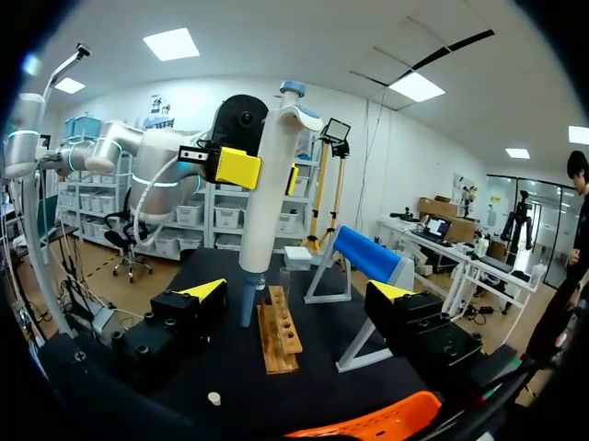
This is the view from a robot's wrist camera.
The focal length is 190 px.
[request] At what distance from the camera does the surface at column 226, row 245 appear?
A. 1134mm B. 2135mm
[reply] B. 2135mm
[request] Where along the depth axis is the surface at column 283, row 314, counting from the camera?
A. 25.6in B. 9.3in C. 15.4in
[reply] C. 15.4in
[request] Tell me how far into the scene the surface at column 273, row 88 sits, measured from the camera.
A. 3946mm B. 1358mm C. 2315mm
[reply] C. 2315mm
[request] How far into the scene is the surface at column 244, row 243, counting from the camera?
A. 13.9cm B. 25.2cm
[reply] A. 13.9cm
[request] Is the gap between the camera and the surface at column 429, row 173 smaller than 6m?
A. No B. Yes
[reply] B. Yes
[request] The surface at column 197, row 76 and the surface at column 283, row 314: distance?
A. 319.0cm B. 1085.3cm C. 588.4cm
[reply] A. 319.0cm
